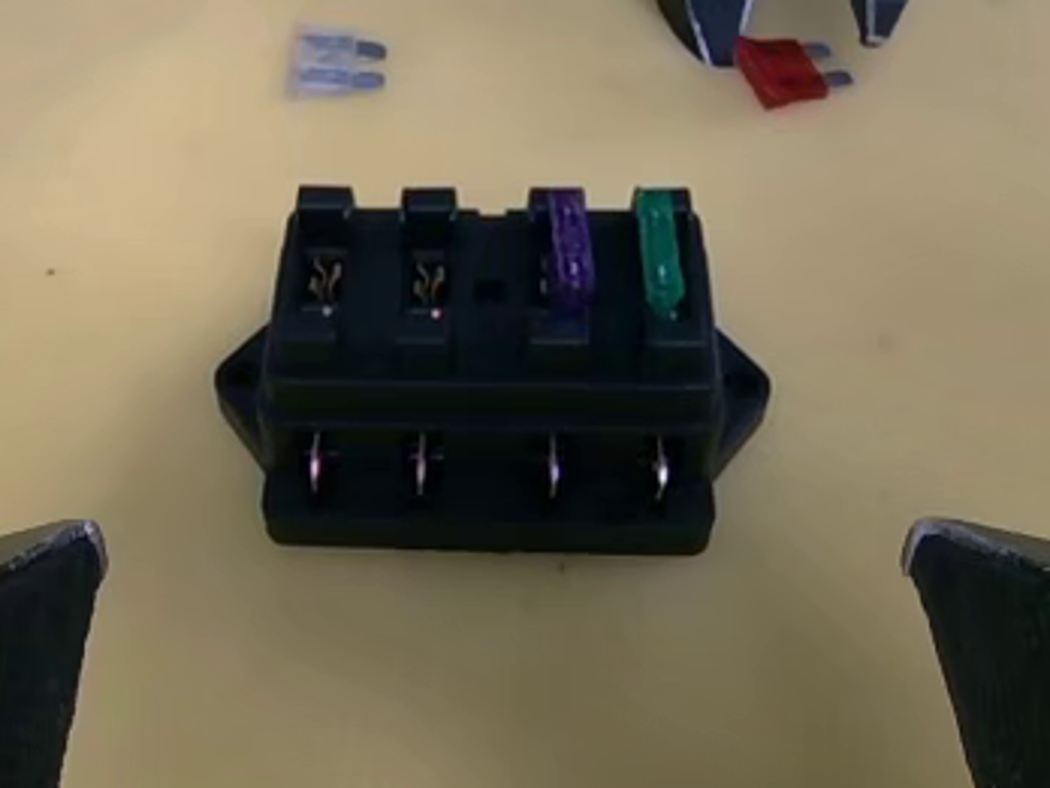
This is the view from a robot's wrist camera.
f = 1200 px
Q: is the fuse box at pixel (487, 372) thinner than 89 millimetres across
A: yes
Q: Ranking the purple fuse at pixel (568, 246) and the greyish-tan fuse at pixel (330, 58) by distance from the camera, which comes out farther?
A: the greyish-tan fuse
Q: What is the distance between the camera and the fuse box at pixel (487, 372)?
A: 16.0 centimetres
